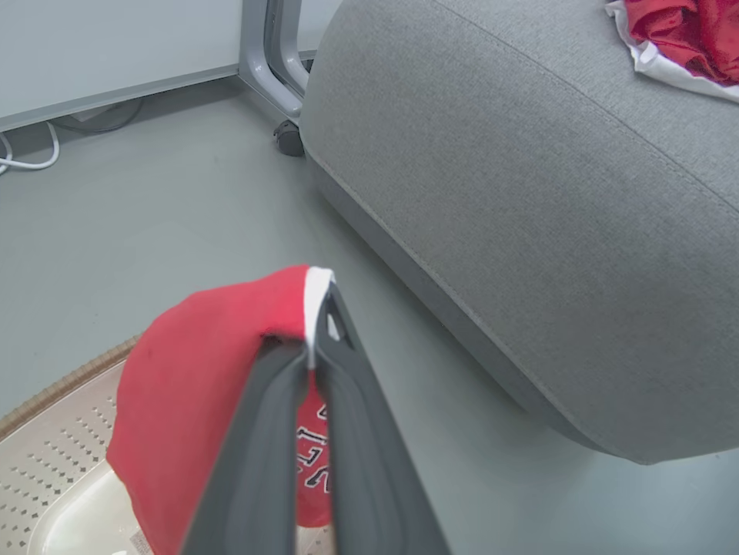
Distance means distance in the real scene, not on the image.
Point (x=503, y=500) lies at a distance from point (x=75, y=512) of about 440 mm.
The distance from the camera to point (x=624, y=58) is 308 mm.
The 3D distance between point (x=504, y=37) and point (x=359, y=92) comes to 149 mm.
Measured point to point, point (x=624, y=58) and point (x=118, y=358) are 453 mm apart.
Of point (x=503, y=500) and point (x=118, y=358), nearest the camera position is point (x=118, y=358).
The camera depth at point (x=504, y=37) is 317 mm.
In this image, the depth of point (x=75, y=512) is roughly 304 mm.
